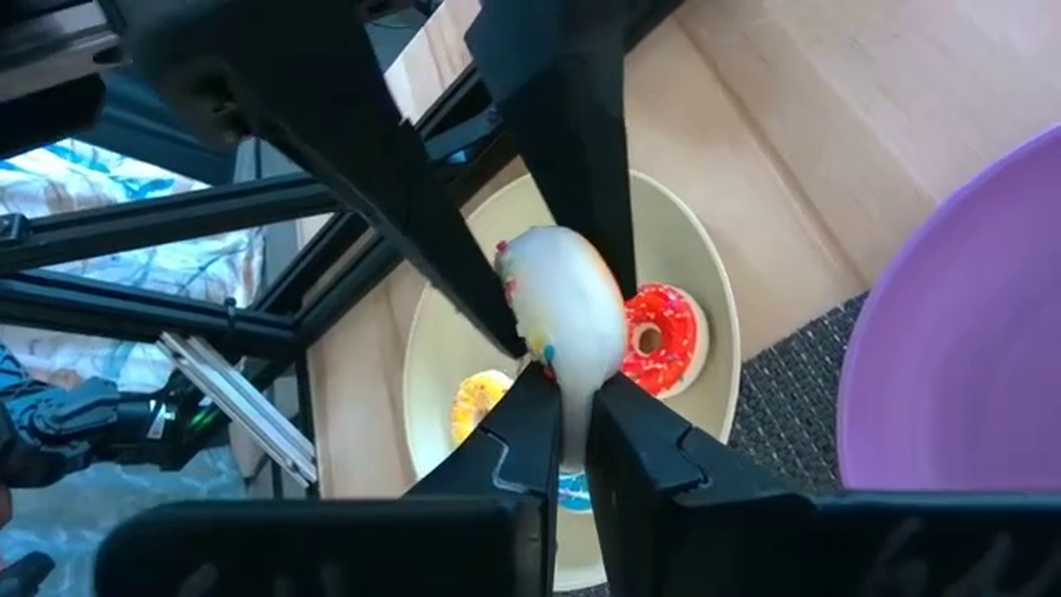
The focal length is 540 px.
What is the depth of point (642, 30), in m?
0.282
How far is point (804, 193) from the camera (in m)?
0.215
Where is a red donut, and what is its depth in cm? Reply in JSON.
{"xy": [665, 359], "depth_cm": 21.8}
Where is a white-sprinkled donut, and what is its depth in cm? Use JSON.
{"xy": [561, 289], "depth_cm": 10.2}
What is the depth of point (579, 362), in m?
0.096
